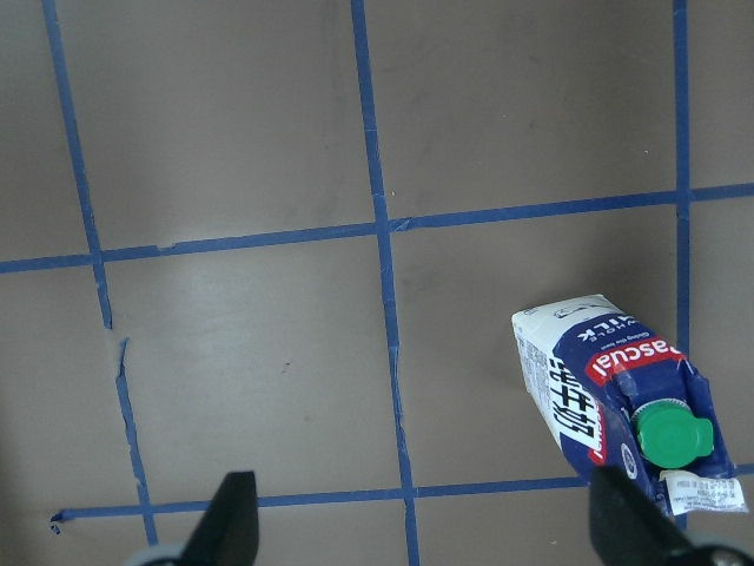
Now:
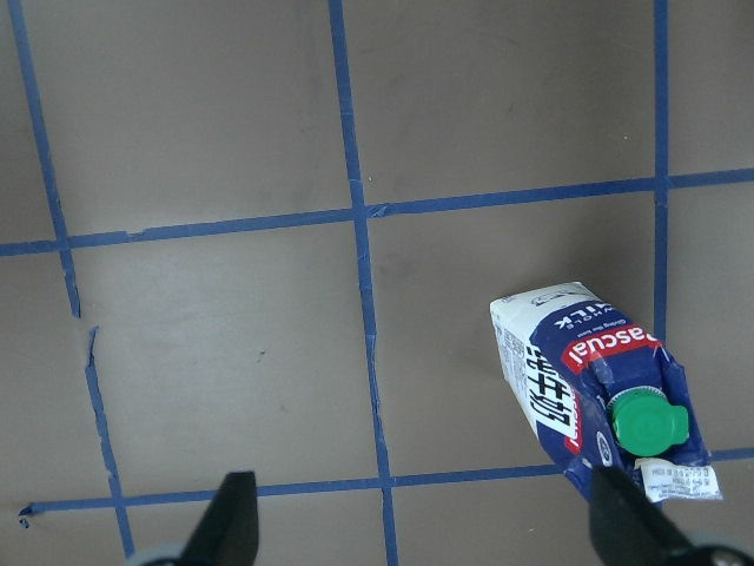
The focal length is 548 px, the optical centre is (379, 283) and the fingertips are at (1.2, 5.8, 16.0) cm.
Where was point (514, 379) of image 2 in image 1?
[537, 390]
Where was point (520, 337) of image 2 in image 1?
[542, 349]
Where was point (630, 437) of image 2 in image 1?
[655, 449]
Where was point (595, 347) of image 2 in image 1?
[619, 359]
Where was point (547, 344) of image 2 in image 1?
[570, 357]
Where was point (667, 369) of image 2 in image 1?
[691, 382]
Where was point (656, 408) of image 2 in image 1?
[681, 420]
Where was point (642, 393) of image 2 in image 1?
[667, 405]
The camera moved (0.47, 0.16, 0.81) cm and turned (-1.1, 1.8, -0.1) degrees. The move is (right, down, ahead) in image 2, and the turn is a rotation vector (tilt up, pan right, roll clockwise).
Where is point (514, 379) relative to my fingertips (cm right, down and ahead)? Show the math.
Same point in image 1: (537, 390)
Lens distortion: small
With the camera's turn undone = (537, 390) rotated by (1.1, -1.8, 0.1) degrees = (518, 379)
Disparity in x = 518 - 514 = 4 px, too small to triangulate
Estimated depth ~ 39.4 cm
Right of the camera = (x - centre x) * depth / focal length = (514 - 379) * 39.4 / 548 = 9.7 cm
Down from the camera = (y - centre y) * depth / focal length = (379 - 283) * 39.4 / 548 = 6.9 cm
Offset = (right, down, depth) - fingertips = (9.7, 6.9, 39.4) - (1.2, 5.8, 16.0) = (8.5, 1.1, 23.4) cm
Would the fingertips close on that exact spot? no
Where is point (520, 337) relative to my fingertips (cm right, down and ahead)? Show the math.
Same point in image 1: (542, 349)
Lens distortion: small
With the camera's turn undone = (542, 349) rotated by (1.1, -1.8, 0.1) degrees = (523, 338)
Disparity in x = 523 - 520 = 3 px, too small to triangulate
Estimated depth ~ 36.5 cm
Right of the camera = (x - centre x) * depth / focal length = (520 - 379) * 36.5 / 548 = 9.4 cm
Down from the camera = (y - centre y) * depth / focal length = (337 - 283) * 36.5 / 548 = 3.6 cm
Offset = (right, down, depth) - fingertips = (9.4, 3.6, 36.5) - (1.2, 5.8, 16.0) = (8.2, -2.2, 20.5) cm
Would the fingertips close on that exact spot? no
